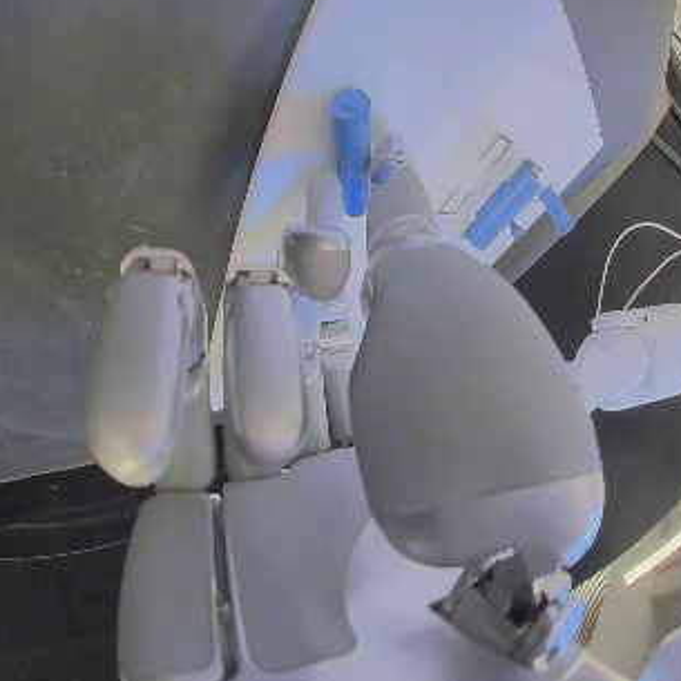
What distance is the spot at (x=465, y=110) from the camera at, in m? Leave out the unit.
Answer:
0.120
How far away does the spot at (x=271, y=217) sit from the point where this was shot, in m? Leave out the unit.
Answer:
0.128
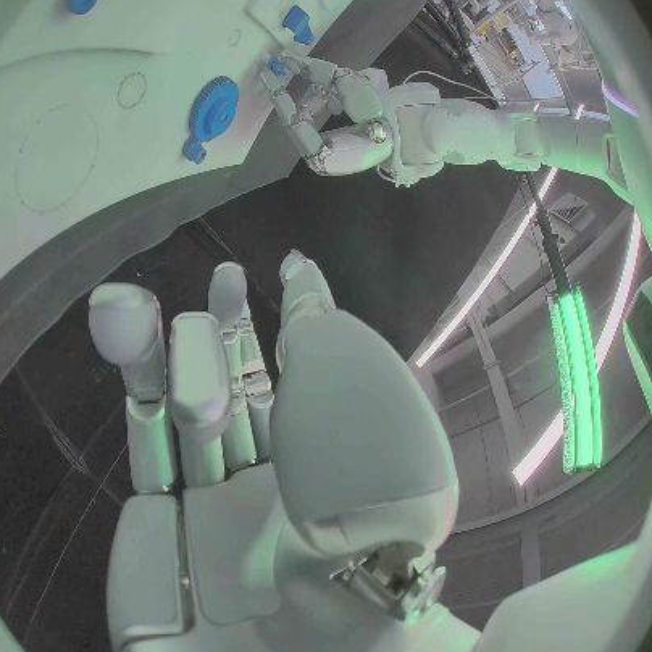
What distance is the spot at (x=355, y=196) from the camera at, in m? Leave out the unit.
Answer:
0.792
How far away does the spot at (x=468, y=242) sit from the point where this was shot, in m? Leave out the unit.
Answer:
0.865
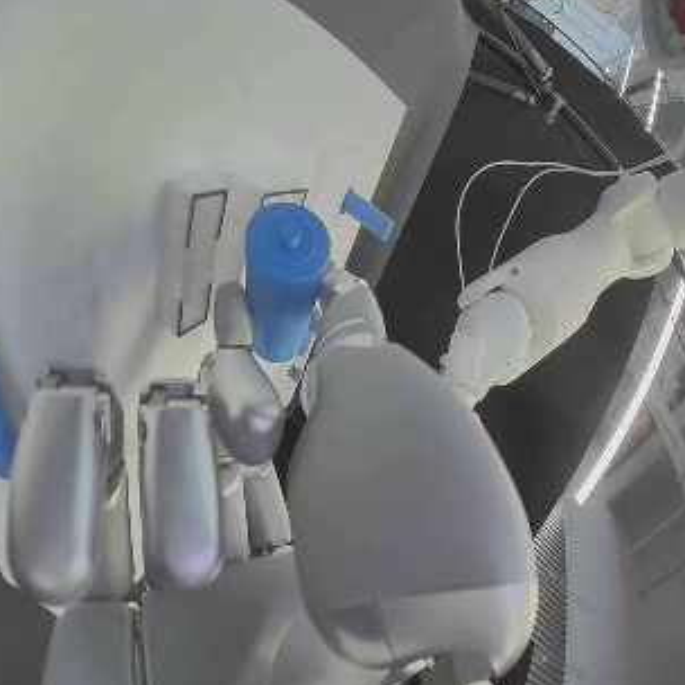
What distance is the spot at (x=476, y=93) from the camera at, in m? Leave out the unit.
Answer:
0.577
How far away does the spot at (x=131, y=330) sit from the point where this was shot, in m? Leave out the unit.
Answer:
0.108
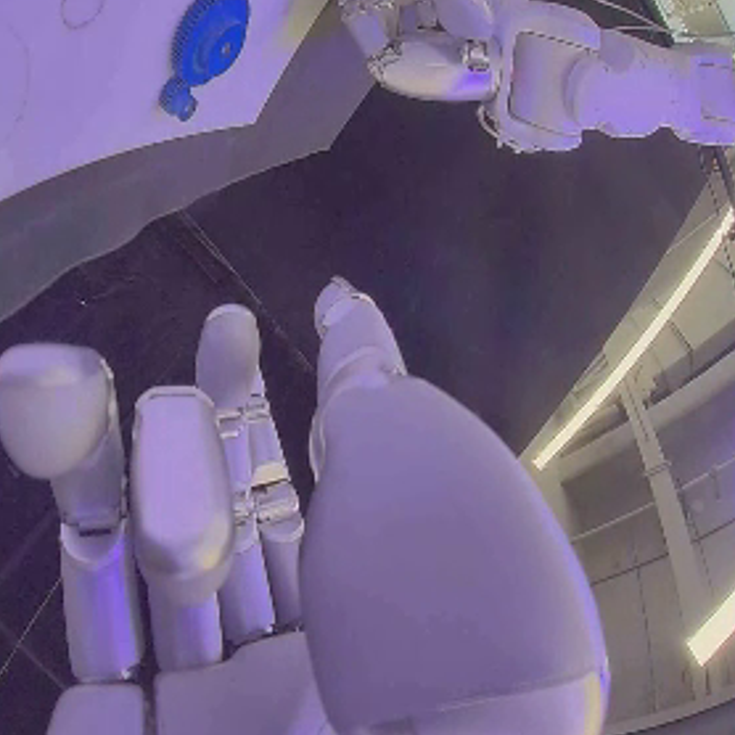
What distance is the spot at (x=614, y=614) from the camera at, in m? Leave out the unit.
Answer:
1.840
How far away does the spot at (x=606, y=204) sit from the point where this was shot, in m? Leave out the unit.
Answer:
0.781
